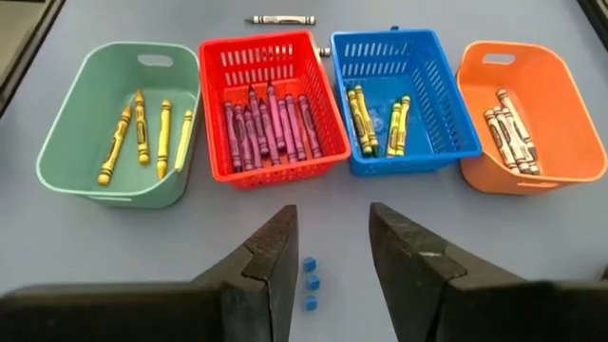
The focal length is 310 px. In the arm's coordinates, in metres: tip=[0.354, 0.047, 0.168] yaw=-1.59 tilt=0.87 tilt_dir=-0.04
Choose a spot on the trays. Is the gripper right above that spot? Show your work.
Trays: at (113, 185)
Where the gripper would land: (310, 292)
Offset right in the picture ≈ -0.184 m
Offset up in the picture ≈ 0.089 m
Picture right, in the arm's axes = (cos(yaw), sin(yaw)) = (cos(-1.59), sin(-1.59)) = (-0.019, -1.000)
Picture up, in the arm's axes = (-sin(yaw), cos(yaw)) = (1.000, -0.019)
Move = offset right * picture right + offset up * picture up = -0.184 * (-0.019, -1.000) + 0.089 * (1.000, -0.019) = (0.092, 0.182) m
Goal = tip + move = (0.354, 0.047) + (0.092, 0.182) = (0.446, 0.229) m
Length of the move = sqrt(0.092^2 + 0.182^2) = 0.204 m
Lined up (within 0.02 m)? 0.204 >= 0.02, so no
